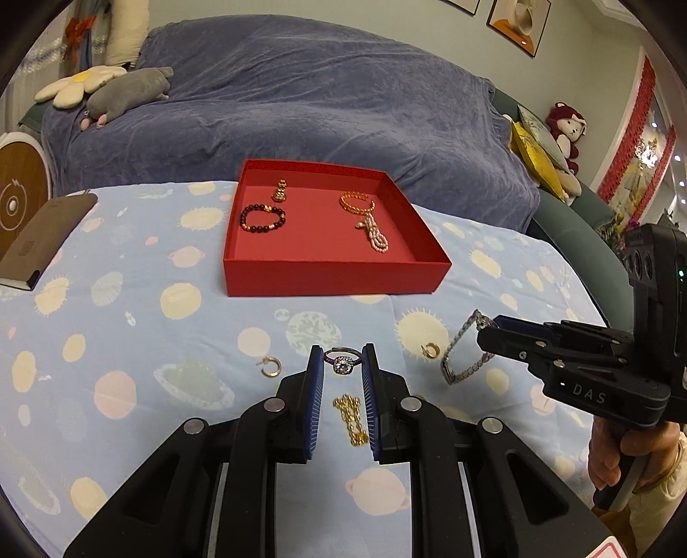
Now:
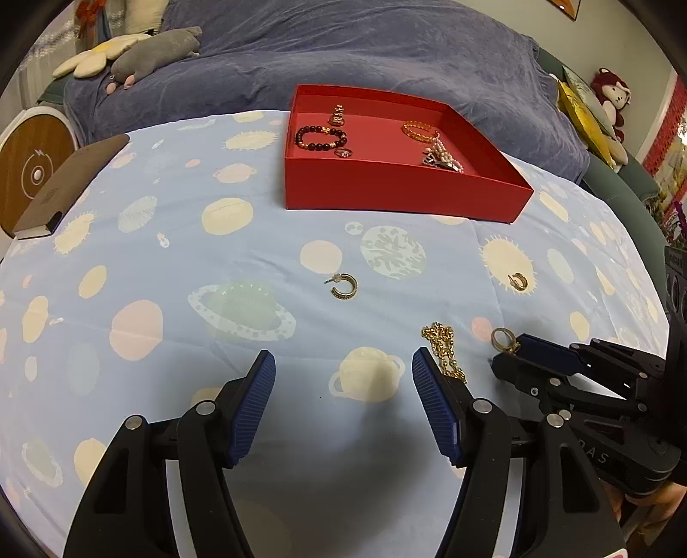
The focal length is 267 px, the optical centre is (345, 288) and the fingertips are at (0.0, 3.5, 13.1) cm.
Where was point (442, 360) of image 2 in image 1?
[349, 424]
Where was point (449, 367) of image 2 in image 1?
[356, 430]
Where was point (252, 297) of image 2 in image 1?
[202, 375]
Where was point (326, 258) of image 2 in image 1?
[258, 343]
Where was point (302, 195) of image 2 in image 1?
[240, 286]
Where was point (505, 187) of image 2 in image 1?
[422, 266]
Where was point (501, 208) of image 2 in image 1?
[421, 282]
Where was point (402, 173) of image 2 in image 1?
[325, 267]
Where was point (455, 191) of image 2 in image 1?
[375, 275]
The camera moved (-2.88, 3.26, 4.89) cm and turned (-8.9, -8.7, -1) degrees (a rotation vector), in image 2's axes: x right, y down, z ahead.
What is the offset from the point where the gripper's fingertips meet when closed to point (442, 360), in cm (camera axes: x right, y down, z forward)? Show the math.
Same point in image 1: (349, 424)
Lens distortion: too large to triangulate
Depth by eye ≈ 15.5 cm
Right of the camera ≈ 6.1 cm
Down from the camera ≈ 4.5 cm
From the fingertips = (right, down, depth) − fingertips = (6.1, 4.5, 15.5) − (0.0, 3.5, 13.1) = (6.1, 1.0, 2.4) cm
Would closing now pinch that exact spot? no
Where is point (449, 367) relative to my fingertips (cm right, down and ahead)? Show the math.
Same point in image 1: (356, 430)
Lens distortion: too large to triangulate
Depth by eye ≈ 15.3 cm
Right of the camera ≈ 6.6 cm
Down from the camera ≈ 5.0 cm
From the fingertips = (right, down, depth) − fingertips = (6.6, 5.0, 15.3) − (0.0, 3.5, 13.1) = (6.6, 1.5, 2.2) cm
Would closing now pinch that exact spot? no
